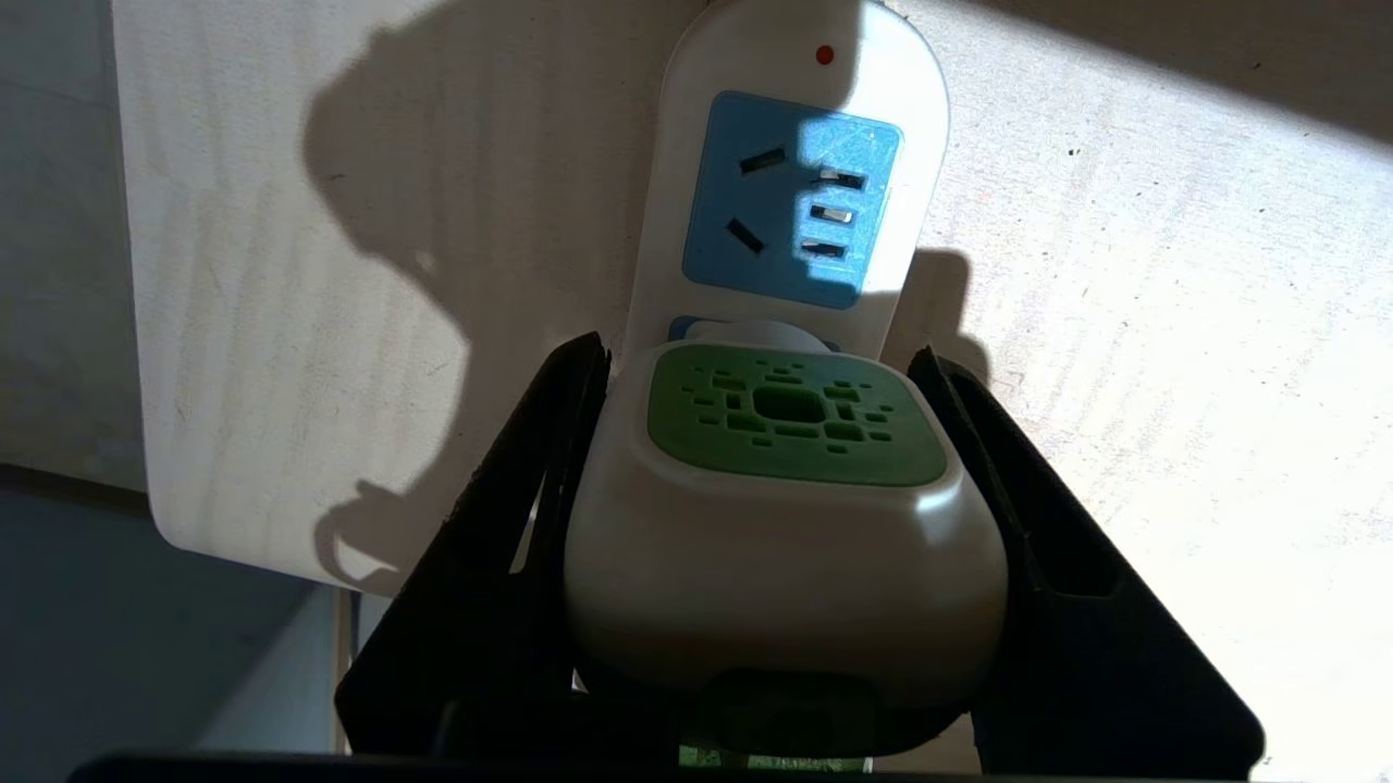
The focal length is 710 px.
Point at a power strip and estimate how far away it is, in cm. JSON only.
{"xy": [800, 145], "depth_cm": 12.2}
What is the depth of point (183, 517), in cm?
21.4
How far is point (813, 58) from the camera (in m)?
0.12
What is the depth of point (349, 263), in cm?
17.1
